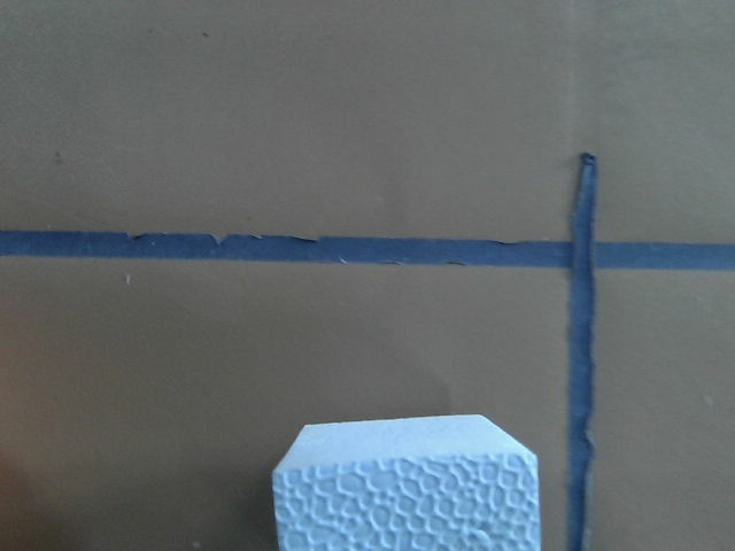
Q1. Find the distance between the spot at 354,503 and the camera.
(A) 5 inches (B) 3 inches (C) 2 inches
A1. A

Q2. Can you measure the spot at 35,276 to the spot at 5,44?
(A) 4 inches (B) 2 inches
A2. A

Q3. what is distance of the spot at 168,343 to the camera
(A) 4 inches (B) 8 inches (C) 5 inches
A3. B

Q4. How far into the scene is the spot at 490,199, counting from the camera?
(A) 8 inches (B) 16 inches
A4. A

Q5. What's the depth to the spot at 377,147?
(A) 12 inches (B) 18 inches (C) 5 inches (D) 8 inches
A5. D

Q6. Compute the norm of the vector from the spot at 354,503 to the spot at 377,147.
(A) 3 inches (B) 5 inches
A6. B

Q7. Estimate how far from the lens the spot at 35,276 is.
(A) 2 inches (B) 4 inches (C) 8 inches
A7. C

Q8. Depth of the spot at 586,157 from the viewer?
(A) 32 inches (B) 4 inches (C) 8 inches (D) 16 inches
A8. C

